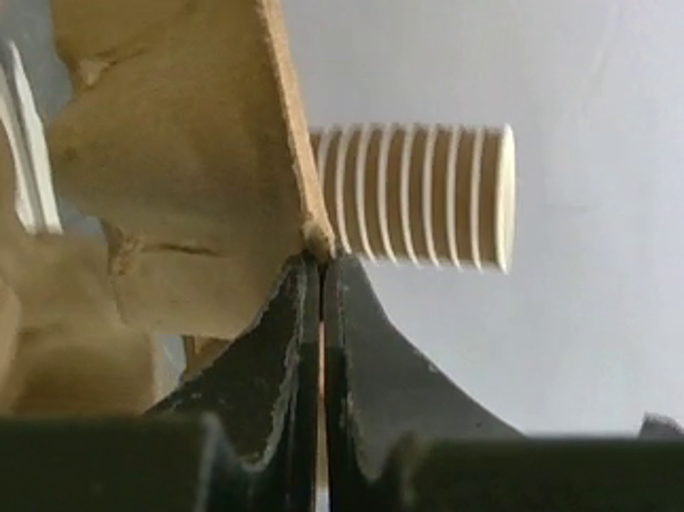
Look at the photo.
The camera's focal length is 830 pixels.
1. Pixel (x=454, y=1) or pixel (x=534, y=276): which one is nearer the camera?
Pixel (x=454, y=1).
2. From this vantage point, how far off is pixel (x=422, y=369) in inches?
3.8 in.
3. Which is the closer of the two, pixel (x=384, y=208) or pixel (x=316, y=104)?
Pixel (x=384, y=208).
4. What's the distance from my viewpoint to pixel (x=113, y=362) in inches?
12.0 in.
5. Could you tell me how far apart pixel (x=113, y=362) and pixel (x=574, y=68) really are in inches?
17.6 in.
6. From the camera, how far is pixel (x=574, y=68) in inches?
24.4 in.
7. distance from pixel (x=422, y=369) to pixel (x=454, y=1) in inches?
22.0 in.
